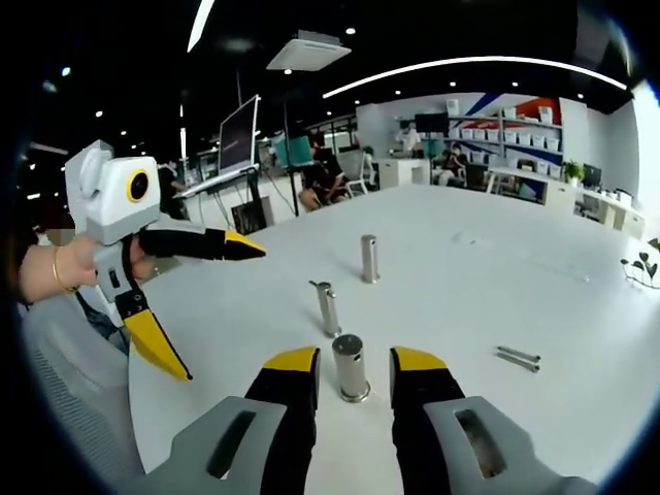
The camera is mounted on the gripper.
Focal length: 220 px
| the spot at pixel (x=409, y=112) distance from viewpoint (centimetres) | 463.0 |
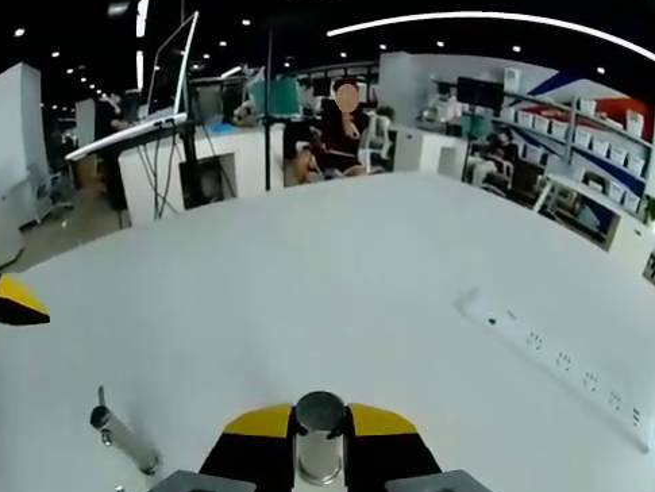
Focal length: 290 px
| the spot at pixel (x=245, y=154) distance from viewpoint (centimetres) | 190.1 |
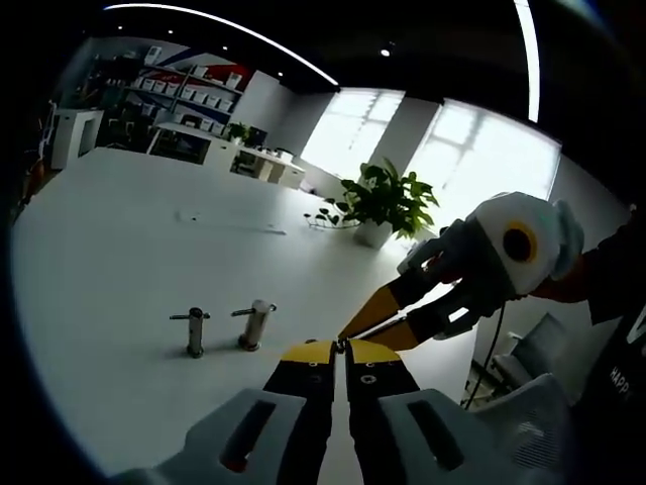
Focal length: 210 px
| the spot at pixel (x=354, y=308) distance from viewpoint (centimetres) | 40.5 |
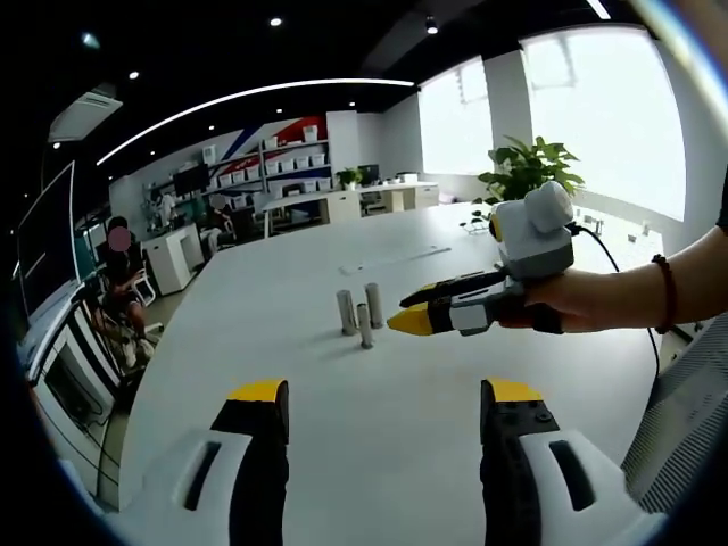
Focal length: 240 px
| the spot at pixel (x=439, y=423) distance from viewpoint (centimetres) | 19.4 |
